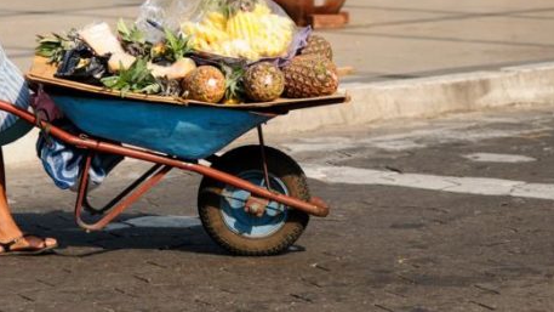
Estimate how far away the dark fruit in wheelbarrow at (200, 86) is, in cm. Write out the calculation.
Edges: (180, 83), (226, 83)
Physical span ≈ 15.6 cm
Span in the image = 226 − 180 = 46 px
Focal length ≈ 1810 px
Depth = focal length × physical span ÷ span in the image = 1810 × 15.6 ÷ 46 = 613.8 cm
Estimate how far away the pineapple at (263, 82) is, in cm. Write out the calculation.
Edges: (242, 82), (284, 82)
Physical span ≈ 14.4 cm
Span in the image = 284 − 242 = 42 px
Depth = focal length × physical span ÷ span in the image = 1810 × 14.4 ÷ 42 = 620.6 cm
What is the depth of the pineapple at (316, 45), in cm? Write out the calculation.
Edges: (299, 50), (333, 58)
Physical span ≈ 12.6 cm
Span in the image = √((333 − 299)² + (58 − 50)²) = 35 px
Depth = focal length × physical span ÷ span in the image = 1810 × 12.6 ÷ 35 = 651.6 cm
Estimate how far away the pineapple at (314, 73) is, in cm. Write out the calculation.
Edges: (283, 76), (338, 76)
Physical span ≈ 19.1 cm
Span in the image = 338 − 283 = 55 px
Depth = focal length × physical span ÷ span in the image = 1810 × 19.1 ÷ 55 = 628.6 cm
